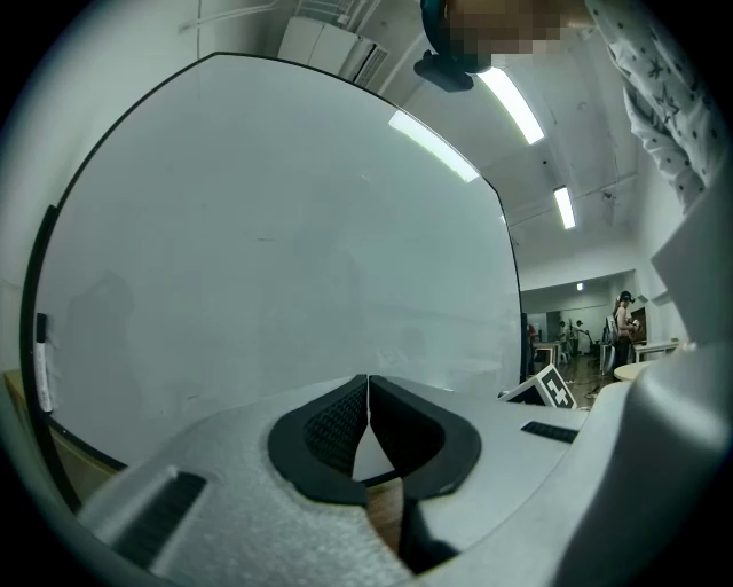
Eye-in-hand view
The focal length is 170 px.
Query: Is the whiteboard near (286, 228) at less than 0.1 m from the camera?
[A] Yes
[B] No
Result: B
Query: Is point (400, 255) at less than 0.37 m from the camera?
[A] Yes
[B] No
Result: A
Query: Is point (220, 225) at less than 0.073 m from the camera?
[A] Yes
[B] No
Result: B
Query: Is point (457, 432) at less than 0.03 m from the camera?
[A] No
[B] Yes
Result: A
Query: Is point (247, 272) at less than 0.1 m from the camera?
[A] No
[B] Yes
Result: A
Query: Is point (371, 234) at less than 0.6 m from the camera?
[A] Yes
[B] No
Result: A
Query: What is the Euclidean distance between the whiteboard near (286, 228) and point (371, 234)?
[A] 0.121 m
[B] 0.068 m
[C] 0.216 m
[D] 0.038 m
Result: A
